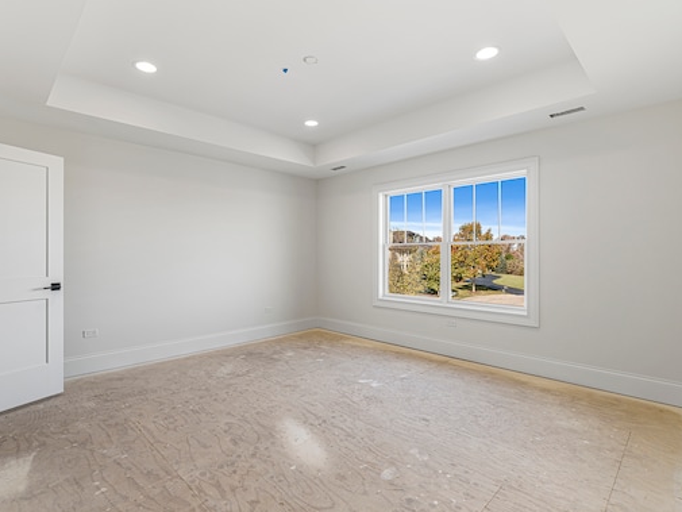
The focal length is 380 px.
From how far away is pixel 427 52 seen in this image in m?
3.11

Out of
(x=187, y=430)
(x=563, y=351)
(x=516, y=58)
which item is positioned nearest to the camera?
(x=187, y=430)

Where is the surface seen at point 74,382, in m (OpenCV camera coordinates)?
(-2.64, 1.25, 3.67)

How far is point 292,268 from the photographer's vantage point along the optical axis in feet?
20.2

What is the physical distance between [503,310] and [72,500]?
13.7 feet

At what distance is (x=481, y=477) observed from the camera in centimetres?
228

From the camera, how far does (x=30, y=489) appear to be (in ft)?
6.63

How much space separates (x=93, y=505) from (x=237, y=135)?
3874mm

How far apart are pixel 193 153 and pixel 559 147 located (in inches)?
164

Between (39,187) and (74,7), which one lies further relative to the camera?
(39,187)

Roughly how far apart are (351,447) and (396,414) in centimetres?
67

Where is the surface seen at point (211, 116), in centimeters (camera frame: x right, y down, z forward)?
(-152, -162, 436)

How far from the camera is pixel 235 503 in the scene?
77.9 inches

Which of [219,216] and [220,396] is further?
[219,216]

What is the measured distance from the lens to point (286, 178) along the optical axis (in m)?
6.05

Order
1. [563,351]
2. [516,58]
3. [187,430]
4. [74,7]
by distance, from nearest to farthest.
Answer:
[74,7]
[187,430]
[516,58]
[563,351]

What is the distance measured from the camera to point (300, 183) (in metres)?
6.27

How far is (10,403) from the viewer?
9.76 ft

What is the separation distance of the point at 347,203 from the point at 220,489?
180 inches

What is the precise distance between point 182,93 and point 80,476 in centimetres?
333

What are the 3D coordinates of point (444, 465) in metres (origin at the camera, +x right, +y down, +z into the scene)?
(0.62, 1.27, 2.40)

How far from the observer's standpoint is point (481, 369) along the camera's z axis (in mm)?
4356

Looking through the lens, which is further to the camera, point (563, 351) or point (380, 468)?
point (563, 351)
